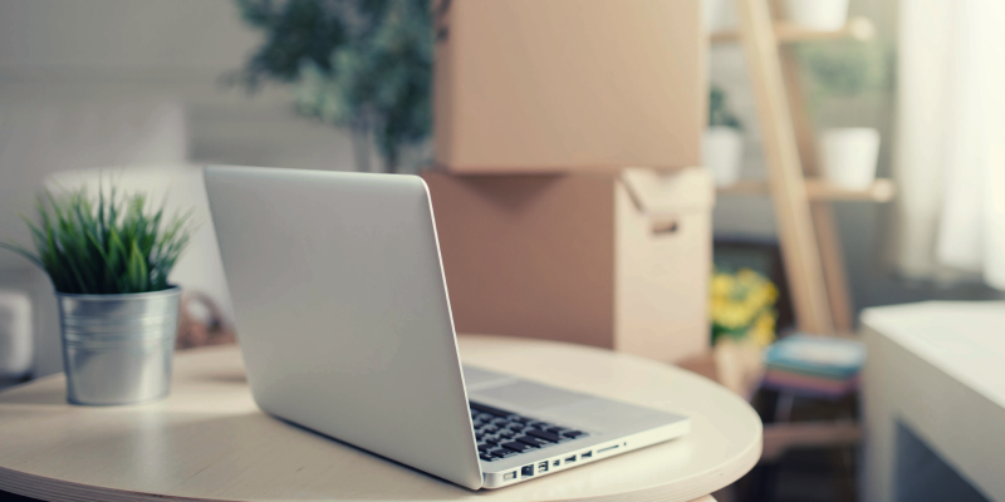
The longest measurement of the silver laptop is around 38.9 centimeters.
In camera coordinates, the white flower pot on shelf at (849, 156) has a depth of 203.9 centimeters.
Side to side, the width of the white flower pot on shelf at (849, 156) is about 10.7 centimeters.
